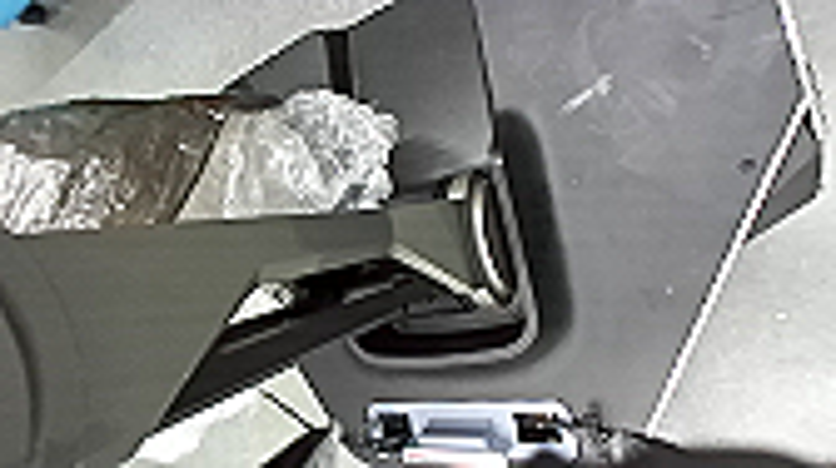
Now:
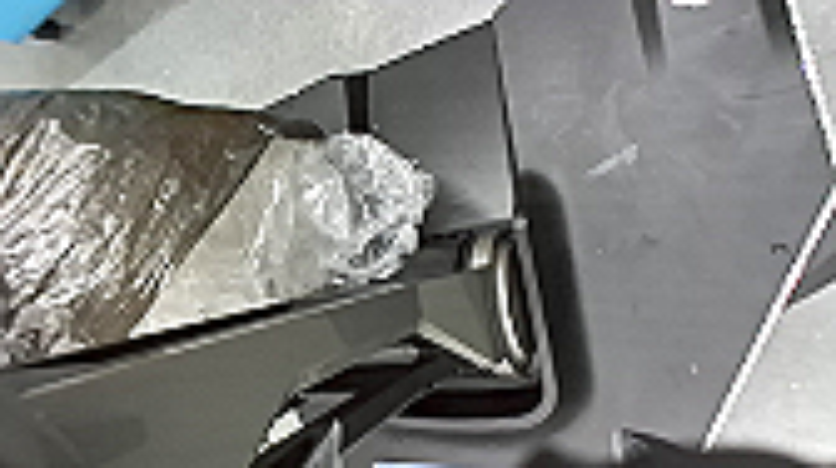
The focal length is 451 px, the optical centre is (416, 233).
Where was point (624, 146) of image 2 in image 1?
[598, 77]
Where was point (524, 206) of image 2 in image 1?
[501, 144]
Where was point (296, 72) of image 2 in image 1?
[280, 38]
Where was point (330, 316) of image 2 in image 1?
[293, 227]
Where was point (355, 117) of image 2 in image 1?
[336, 72]
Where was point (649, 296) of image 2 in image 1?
[624, 223]
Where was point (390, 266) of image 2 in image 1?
[370, 206]
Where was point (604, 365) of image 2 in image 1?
[583, 293]
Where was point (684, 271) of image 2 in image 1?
[657, 196]
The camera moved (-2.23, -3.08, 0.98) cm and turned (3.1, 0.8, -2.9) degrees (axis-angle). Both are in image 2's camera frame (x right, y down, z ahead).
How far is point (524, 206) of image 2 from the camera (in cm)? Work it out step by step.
Match in image 1: (501, 144)
Lens distortion: small
With the camera's turn undone = (501, 144) rotated by (-3.1, -0.8, 2.9) degrees = (498, 173)
Disparity in y = 173 − 206 = -33 px
Pixels from centre = 173 − 233 = -60 px
Depth = (focal length × move down − pixels from centre × move ahead) / disparity = (451 × (-3.08) − (-60) × 0.98) / (-33) = (-1389.08 − (-58.8)) / (-33) = -1330.28 / (-33) = 40.3 cm
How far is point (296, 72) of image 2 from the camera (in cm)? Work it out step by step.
Match in image 1: (280, 38)
Lens distortion: small
With the camera's turn undone = (280, 38) rotated by (-3.1, -0.8, 2.9) degrees = (285, 59)
Disparity in y = 59 − 72 = -13 px
Pixels from centre = 59 − 233 = -174 px
Depth = (focal length × move down − pixels from centre × move ahead) / disparity = (451 × (-3.08) − (-174) × 0.98) / (-13) = (-1389.08 − (-170.52)) / (-13) = -1218.56 / (-13) = 93.7 cm
